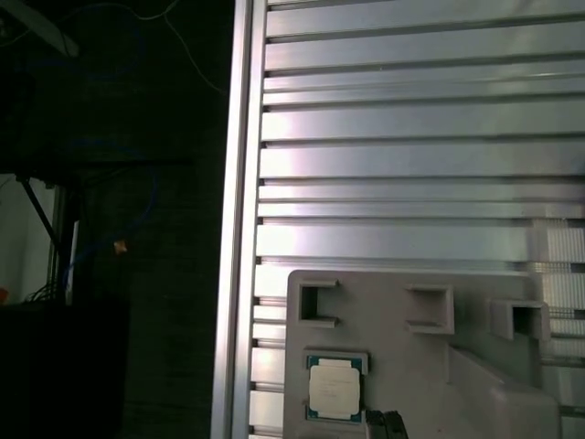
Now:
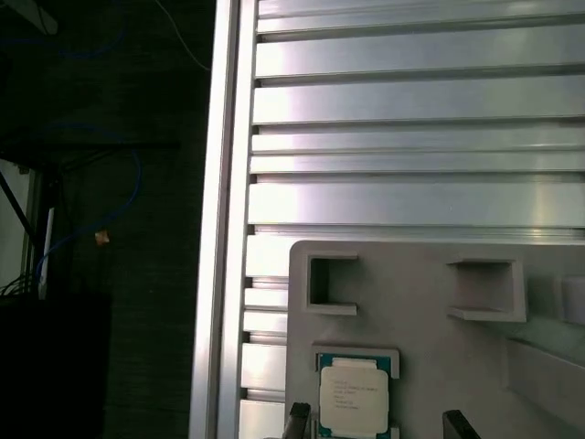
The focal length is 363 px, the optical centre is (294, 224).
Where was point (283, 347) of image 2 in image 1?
[283, 351]
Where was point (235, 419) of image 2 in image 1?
[246, 405]
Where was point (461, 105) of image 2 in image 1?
[422, 163]
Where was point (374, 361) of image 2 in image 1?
[349, 362]
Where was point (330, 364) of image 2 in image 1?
[317, 364]
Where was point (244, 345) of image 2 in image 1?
[253, 349]
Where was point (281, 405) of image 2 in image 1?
[281, 395]
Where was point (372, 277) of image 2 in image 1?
[352, 298]
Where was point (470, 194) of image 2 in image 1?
[429, 233]
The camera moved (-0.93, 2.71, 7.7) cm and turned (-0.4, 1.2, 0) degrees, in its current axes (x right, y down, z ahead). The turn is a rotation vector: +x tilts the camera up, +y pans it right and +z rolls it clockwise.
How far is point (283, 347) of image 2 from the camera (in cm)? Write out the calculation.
Match in image 1: (283, 351)
Lens distortion: small
Corrected for the turn = (283, 351) rotated by (0.4, -1.2, 0) degrees = (275, 348)
Disparity in x = 275 - 283 = -8 px, too small to triangulate
Depth by eye ~ 25.4 cm
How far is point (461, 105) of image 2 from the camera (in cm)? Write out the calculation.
Match in image 1: (422, 163)
Lens distortion: small
Corrected for the turn = (422, 163) rotated by (0.4, -1.2, 0) degrees = (414, 161)
Disparity in y = 161 - 105 = 56 px
Pixels from centre = 161 - 224 = -63 px
Depth = (focal length * move down - pixels from centre * move ahead) / disparity = (363 * 2.71 - (-63) * 7.7) / 56 = (983.73 - (-485.1)) / 56 = 1468.83 / 56 = 26.2 cm
